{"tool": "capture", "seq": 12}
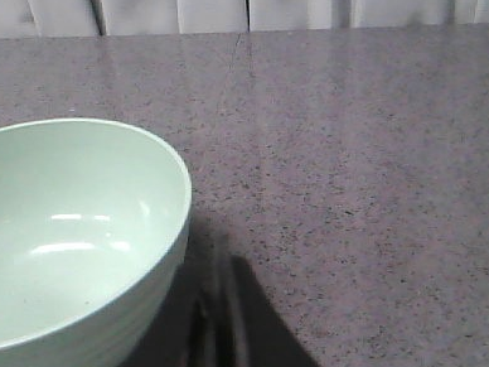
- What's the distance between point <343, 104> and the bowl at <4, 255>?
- 348 millimetres.
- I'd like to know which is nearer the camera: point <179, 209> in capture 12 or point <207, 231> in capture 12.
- Point <179, 209> in capture 12.
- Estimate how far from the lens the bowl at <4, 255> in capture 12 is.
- 423 millimetres.
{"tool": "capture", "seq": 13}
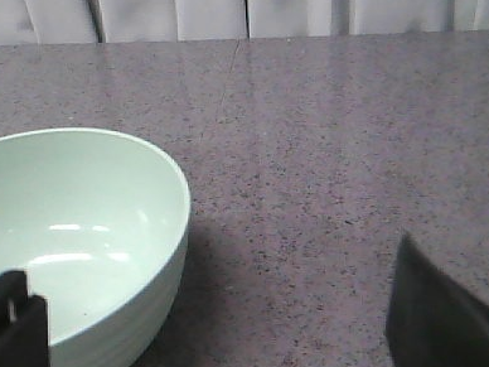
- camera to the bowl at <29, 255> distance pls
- 432 millimetres.
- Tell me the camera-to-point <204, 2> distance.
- 754 millimetres.
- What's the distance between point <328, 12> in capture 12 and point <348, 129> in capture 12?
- 240 millimetres.
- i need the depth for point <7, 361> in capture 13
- 97 millimetres.
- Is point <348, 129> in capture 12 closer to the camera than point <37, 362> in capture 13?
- Nope.
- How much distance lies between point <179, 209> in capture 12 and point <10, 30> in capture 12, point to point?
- 569 millimetres.
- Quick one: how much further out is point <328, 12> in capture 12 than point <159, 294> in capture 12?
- 433 millimetres.
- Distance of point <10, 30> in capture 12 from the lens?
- 809 millimetres.
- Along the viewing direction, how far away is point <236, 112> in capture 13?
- 625 millimetres.
